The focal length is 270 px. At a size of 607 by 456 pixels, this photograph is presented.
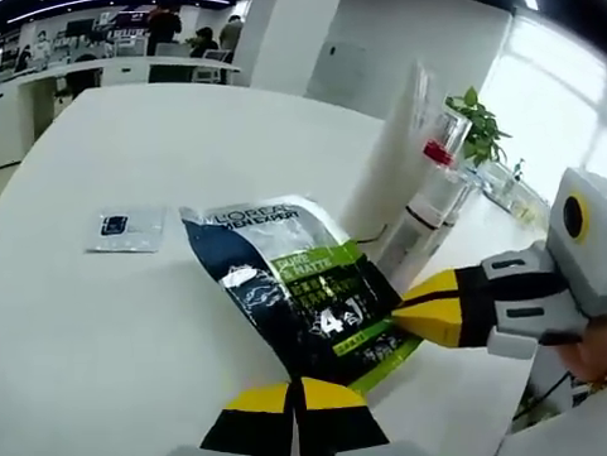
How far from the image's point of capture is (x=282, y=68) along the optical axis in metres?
2.364

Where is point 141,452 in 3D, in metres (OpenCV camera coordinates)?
(-0.076, 0.104, 0.074)

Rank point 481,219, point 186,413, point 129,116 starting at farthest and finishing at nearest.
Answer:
point 481,219, point 129,116, point 186,413

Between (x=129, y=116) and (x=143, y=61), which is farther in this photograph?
(x=143, y=61)

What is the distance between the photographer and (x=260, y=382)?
0.131m

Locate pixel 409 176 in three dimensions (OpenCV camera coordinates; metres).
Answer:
(0.080, -0.040, 0.187)

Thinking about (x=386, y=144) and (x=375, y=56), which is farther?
(x=375, y=56)

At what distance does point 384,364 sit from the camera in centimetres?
13.4

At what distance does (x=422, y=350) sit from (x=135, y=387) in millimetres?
206

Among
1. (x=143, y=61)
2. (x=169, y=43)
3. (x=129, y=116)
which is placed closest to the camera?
(x=129, y=116)

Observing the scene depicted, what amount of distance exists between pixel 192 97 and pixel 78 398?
699 millimetres

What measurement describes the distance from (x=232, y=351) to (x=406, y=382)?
0.408 ft

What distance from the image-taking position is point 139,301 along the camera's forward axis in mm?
142

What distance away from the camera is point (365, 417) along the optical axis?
69 millimetres

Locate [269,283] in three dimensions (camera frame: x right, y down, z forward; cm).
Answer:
(-1.9, 3.1, 14.7)

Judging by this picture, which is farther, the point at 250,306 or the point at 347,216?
the point at 347,216

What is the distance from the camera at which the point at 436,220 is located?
0.581 feet

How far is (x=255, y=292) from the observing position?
14.1cm

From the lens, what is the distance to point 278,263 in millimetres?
158

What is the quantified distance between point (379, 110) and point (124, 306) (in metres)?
3.021

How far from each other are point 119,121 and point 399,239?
0.483 m

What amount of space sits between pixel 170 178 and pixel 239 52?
291.5cm

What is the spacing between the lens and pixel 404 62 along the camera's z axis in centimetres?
230.1
